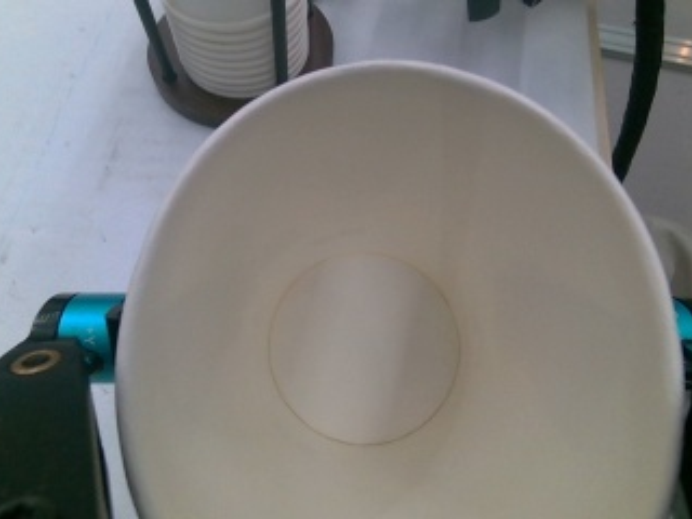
What is the depth value of the surface at [535, 24] (centimeters)?
=> 30.2 centimeters
Is the separation between the single white paper cup at pixel [383, 325] and the camera under 5.8 centimeters? Yes or no?
=> no
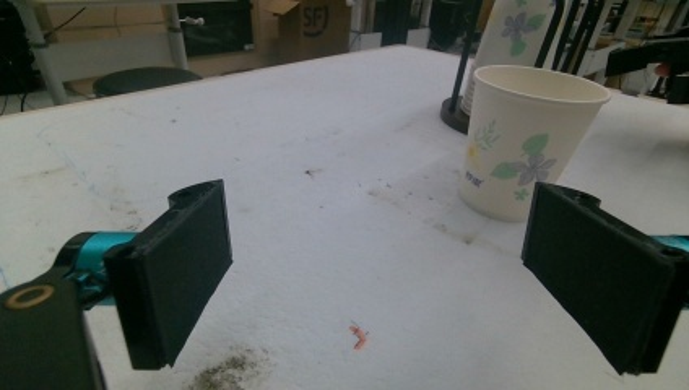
What is the depth value of the upright paper cup at pixel [525, 142] (centimeters)?
=> 18.9 centimeters
Is the separation between the surface at [688, 213] and the camera under 50 centimeters? Yes or no?
=> yes
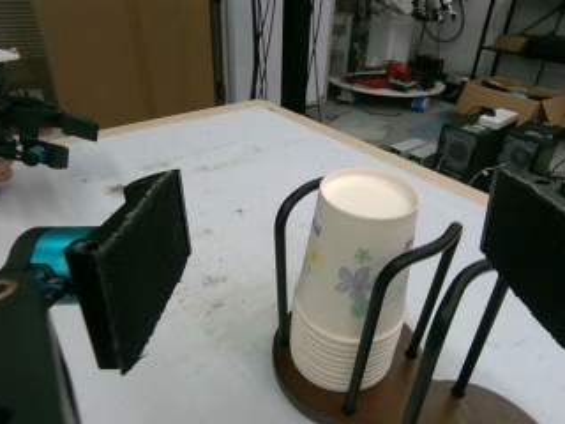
What is the depth value of the surface at [373, 219] (centimeters)?
=> 18.0 centimeters
Is the separation between the cups at pixel [354, 265] and the camera under 8 centimeters? Yes or no?
=> no
